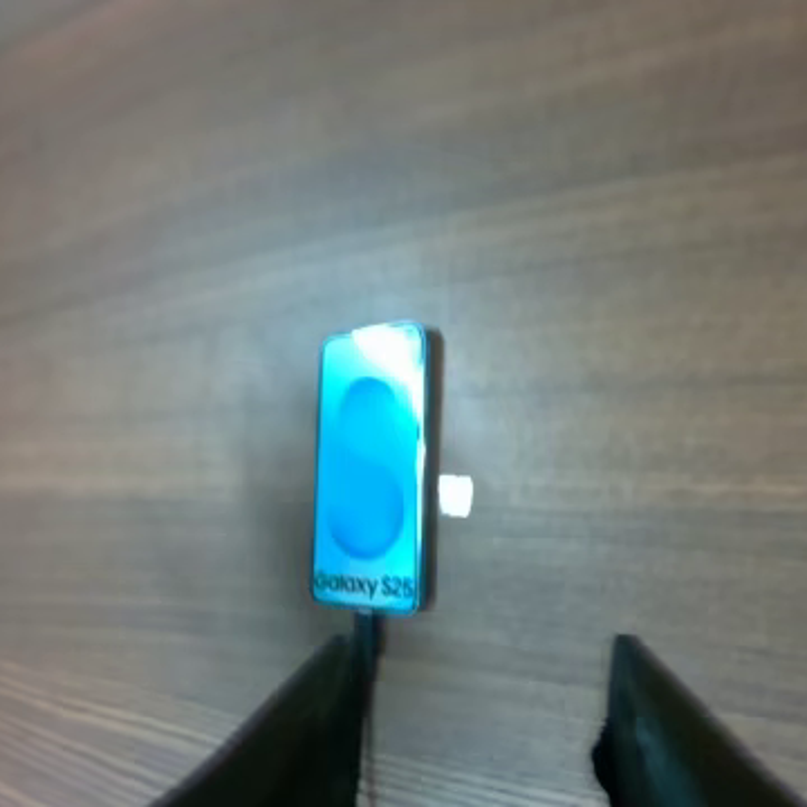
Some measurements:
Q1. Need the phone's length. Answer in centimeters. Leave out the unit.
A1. 14.5

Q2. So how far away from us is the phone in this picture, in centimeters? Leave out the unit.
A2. 36.7

